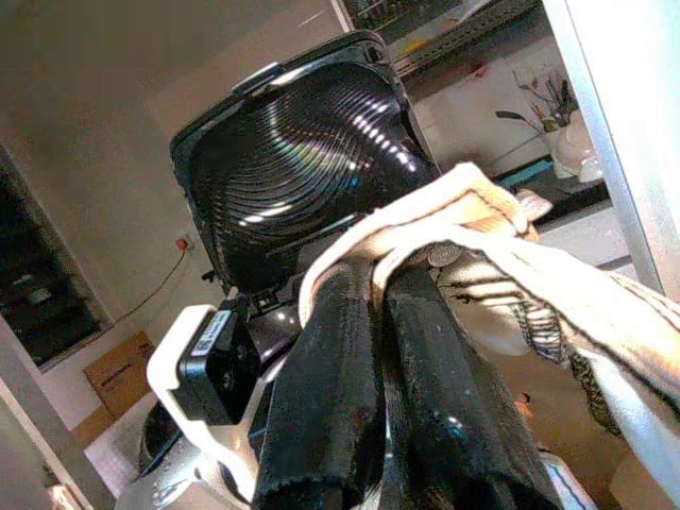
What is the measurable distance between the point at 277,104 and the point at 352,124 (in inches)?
5.91

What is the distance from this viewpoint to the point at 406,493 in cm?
6.3

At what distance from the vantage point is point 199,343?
0.172 metres

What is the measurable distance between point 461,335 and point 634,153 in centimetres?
28.4

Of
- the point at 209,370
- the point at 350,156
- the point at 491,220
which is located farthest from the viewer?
the point at 350,156

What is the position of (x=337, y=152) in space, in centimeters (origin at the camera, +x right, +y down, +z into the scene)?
(0.0, -17.5, 77.1)

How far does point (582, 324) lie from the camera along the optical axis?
0.238 ft

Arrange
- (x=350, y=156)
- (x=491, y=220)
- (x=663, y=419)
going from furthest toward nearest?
(x=350, y=156) > (x=491, y=220) > (x=663, y=419)

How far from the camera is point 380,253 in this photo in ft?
0.294

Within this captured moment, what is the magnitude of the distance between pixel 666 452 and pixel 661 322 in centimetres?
2.1

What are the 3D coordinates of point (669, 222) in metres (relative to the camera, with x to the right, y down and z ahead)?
(0.217, -0.018, 0.277)

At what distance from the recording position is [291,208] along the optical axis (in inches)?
31.87

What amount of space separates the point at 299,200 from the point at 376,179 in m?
0.151

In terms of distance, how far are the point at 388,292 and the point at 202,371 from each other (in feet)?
0.343

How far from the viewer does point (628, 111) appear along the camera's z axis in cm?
27.1

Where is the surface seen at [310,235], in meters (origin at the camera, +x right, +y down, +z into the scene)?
(-0.050, -0.028, 0.818)

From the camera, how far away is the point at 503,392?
0.063m

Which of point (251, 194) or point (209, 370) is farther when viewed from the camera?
point (251, 194)

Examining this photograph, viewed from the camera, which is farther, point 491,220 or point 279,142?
point 279,142

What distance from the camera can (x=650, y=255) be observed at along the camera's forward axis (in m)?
0.301

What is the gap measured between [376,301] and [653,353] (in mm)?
45

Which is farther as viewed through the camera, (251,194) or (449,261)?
(251,194)

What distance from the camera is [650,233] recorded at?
0.292m
